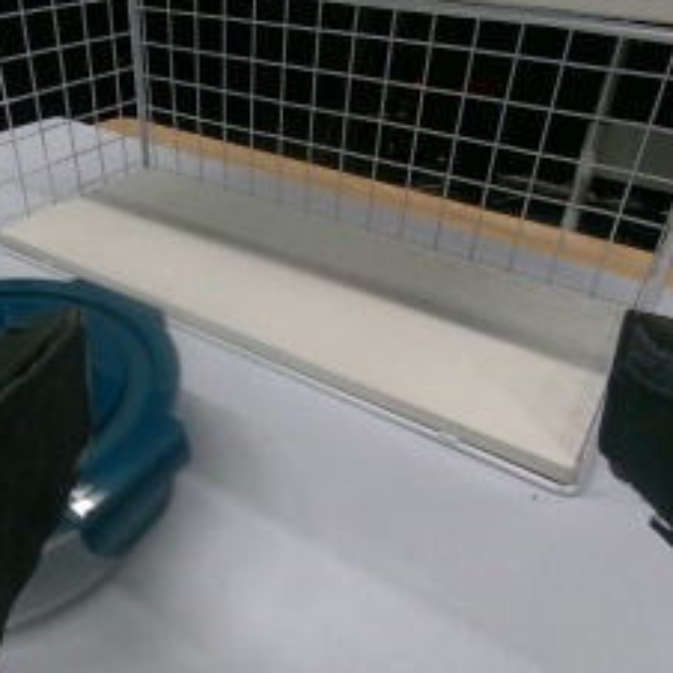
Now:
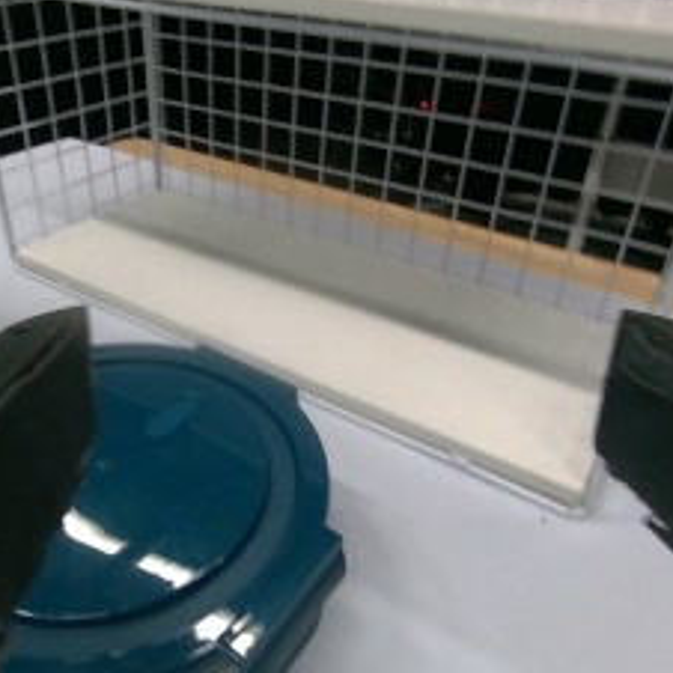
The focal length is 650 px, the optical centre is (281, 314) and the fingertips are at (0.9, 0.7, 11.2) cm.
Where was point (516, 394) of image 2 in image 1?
[506, 371]
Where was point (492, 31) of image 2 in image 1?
out of view
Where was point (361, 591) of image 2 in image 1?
[337, 562]
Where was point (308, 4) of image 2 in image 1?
out of view
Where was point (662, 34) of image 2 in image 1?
out of view
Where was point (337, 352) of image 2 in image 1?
[325, 330]
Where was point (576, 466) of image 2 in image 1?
[567, 443]
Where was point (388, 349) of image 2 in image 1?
[376, 326]
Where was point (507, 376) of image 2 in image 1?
[497, 353]
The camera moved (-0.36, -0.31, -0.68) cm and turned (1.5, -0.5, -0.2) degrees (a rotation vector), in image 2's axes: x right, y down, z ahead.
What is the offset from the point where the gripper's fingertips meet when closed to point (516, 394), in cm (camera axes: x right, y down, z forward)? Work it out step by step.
Match in image 1: (506, 371)
Lens distortion: small
Corrected for the turn = (506, 371) rotated by (-1.5, 0.5, 0.2) degrees = (513, 389)
Parallax in y = 389 − 394 = -5 px, too small to triangulate
Estimated depth ≈ 34.0 cm
Right of the camera = (x − centre x) × depth ÷ focal length = (516 − 281) × 34.0 ÷ 650 = 12.3 cm
Down from the camera = (y − centre y) × depth ÷ focal length = (394 − 314) × 34.0 ÷ 650 = 4.2 cm
Offset = (right, down, depth) − fingertips = (12.3, 4.2, 34.0) − (0.9, 0.7, 11.2) = (11.4, 3.5, 22.8) cm
Would the fingertips close on that exact spot? no
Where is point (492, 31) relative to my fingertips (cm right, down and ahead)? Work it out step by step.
Match in image 1: out of view, so can't triangulate
Estimated depth ≈ 21.8 cm
Right of the camera = (x − centre x) × depth ÷ focal length = (492 − 281) × 21.8 ÷ 650 = 7.1 cm
Down from the camera = (y − centre y) × depth ÷ focal length = (31 − 314) × 21.8 ÷ 650 = -9.5 cm
Offset = (right, down, depth) − fingertips = (7.1, -9.5, 21.8) − (0.9, 0.7, 11.2) = (6.2, -10.2, 10.6) cm
Would the fingertips close on that exact spot? no
